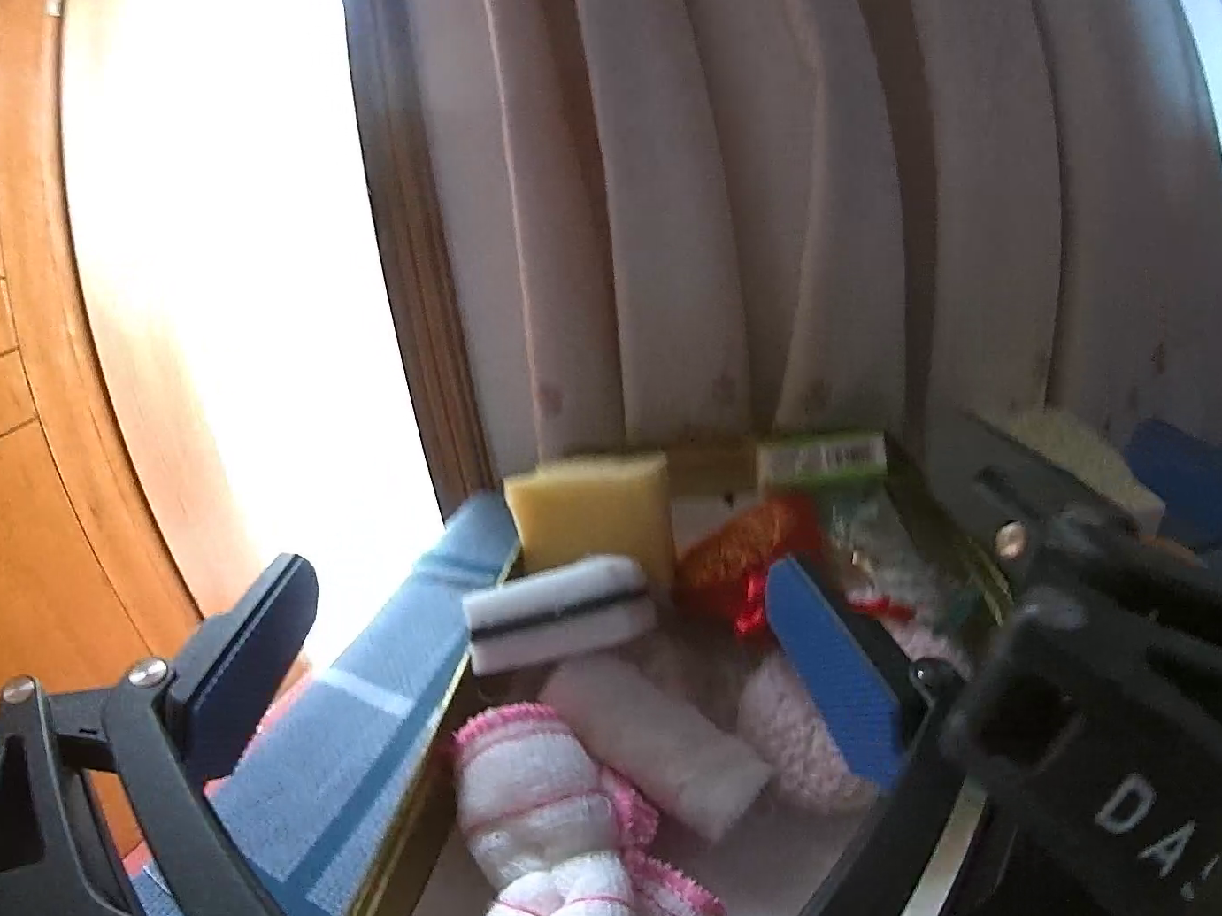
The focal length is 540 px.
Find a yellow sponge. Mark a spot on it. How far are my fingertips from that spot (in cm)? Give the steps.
Where the fingertips would meet: pixel (542, 543), depth ≈ 13.1 cm
Yellow sponge: pixel (579, 507), depth ≈ 22.2 cm
Forward = object depth - fingertip depth = 22.2 - 13.1 = 9.1 cm
Right of the fingertips ≈ 1.5 cm
Down from the fingertips ≈ 0.9 cm
Distance = sqrt(forward^2 + right^2 + down^2) = sqrt(9.1^2 + 1.5^2 + 0.9^2) = 9.3 cm
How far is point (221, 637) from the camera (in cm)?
7.1
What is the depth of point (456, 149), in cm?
34.1
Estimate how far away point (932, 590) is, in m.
0.16
